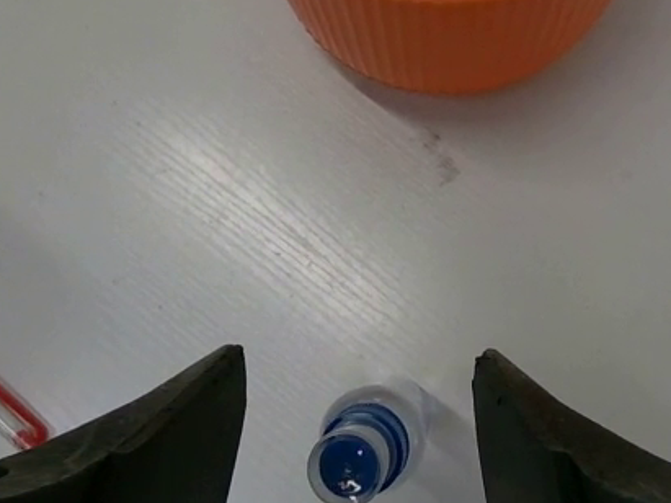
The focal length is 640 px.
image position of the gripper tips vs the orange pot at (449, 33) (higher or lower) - lower
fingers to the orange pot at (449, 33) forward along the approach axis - 5 in
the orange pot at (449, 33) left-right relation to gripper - right
